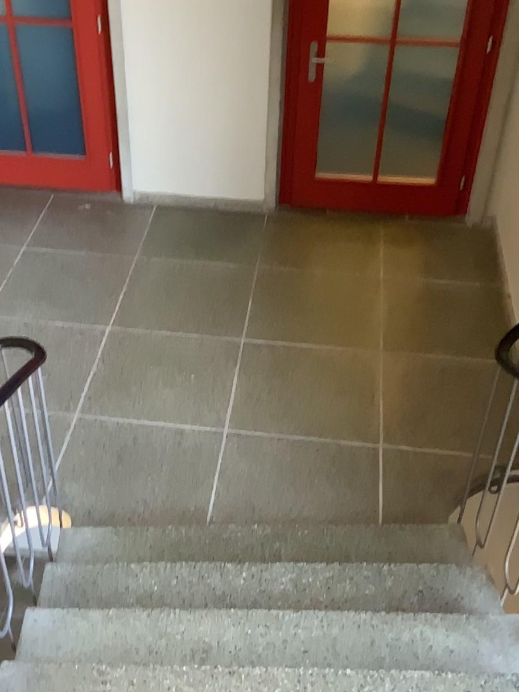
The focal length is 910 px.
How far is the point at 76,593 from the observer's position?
3.15 m

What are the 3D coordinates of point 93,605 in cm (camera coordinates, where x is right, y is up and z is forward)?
(-56, -87, 306)

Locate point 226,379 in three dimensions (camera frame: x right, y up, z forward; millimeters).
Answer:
(-168, -167, 4534)

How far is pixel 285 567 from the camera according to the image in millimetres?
3396

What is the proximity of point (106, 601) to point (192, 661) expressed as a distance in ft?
1.64

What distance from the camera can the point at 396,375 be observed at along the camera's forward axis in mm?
4536

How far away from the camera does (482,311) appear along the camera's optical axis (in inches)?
193

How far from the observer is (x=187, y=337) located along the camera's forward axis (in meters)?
4.79

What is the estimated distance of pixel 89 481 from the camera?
3.96m

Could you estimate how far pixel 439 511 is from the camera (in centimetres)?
398

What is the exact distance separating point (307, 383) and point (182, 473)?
0.84 meters

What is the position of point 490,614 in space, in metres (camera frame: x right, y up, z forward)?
(0.77, -0.90, 3.11)

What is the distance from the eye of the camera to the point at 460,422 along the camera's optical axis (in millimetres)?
4311

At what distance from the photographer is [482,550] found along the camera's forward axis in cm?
344
